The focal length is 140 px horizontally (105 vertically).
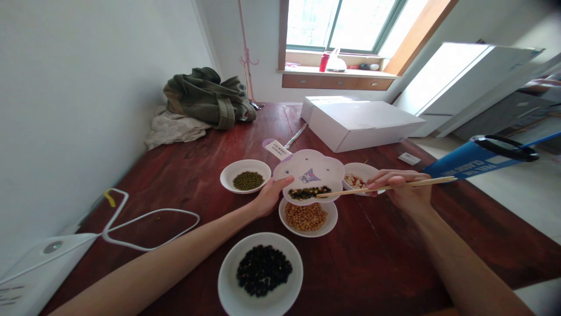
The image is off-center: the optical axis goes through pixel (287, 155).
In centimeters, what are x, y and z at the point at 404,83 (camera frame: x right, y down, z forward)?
(151.0, -124.2, 179.3)

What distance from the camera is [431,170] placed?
0.444 metres

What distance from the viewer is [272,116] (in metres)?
0.689

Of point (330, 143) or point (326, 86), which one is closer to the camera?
point (330, 143)

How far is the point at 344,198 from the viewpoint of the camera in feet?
1.180

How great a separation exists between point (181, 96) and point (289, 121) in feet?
1.401

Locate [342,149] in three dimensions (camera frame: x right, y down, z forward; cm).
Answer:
(19.3, -2.9, 48.5)

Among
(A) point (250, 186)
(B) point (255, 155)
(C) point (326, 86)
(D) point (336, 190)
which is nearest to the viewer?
(D) point (336, 190)

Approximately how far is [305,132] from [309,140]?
63 mm

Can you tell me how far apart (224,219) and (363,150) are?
1.712ft

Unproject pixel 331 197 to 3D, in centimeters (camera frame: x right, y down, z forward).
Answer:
(9.0, 11.4, 28.4)

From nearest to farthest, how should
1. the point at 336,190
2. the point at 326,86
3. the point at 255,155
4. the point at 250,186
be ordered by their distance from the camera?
the point at 336,190 → the point at 250,186 → the point at 255,155 → the point at 326,86

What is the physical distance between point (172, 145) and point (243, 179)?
0.320 meters

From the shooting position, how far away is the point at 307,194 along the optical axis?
0.298 m

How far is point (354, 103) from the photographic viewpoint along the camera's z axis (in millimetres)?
597

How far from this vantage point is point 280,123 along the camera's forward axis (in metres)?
0.640

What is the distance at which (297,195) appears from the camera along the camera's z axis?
29.6 centimetres

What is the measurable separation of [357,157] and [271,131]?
0.358m

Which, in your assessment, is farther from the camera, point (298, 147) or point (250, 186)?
point (298, 147)

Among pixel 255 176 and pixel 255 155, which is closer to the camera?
pixel 255 176

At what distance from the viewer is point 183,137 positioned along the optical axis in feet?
1.581

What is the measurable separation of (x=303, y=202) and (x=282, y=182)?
79 mm

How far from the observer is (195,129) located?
49.9 cm
